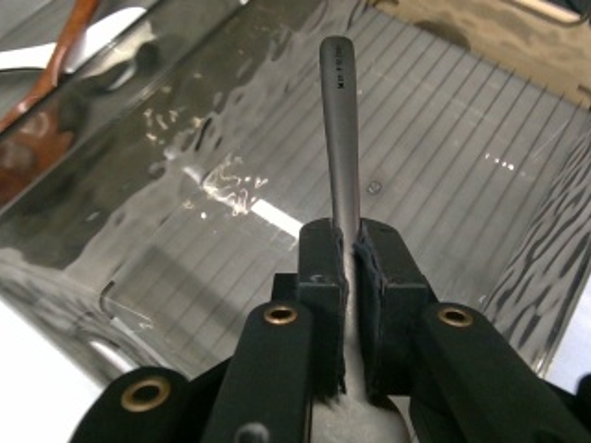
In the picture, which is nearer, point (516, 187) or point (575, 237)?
point (575, 237)

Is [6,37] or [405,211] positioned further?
[6,37]

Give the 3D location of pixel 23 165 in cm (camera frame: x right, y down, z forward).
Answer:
(-10.0, -2.1, 14.9)

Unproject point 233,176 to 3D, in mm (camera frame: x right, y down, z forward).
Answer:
(-33, -24, 214)

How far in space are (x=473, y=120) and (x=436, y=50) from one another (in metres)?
0.055

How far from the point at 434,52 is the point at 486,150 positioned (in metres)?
0.074

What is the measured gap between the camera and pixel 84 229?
16.5 centimetres

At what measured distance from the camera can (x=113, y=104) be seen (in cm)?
16.4

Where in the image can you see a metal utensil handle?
(340, 139)

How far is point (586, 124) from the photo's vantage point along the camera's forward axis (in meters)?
0.220

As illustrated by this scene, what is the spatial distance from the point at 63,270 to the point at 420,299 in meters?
0.146

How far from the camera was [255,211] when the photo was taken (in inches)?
8.10

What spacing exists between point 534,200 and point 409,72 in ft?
0.336

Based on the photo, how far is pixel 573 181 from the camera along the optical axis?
17.5 cm

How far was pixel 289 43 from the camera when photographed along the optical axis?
22.1 cm

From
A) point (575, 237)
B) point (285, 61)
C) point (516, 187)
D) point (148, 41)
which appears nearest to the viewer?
point (575, 237)

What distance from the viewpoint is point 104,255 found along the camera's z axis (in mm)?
183

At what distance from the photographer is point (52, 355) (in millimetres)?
184
